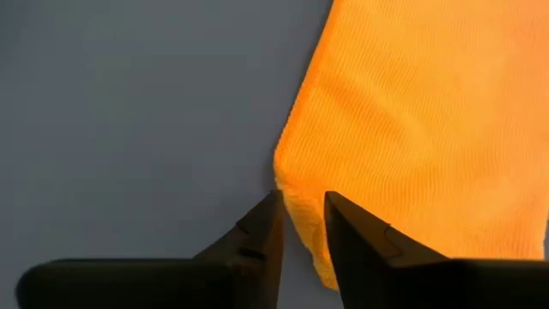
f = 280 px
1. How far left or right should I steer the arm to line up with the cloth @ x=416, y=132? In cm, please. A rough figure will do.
right 7 centimetres
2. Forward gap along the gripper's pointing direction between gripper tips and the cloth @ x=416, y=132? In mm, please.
59 millimetres
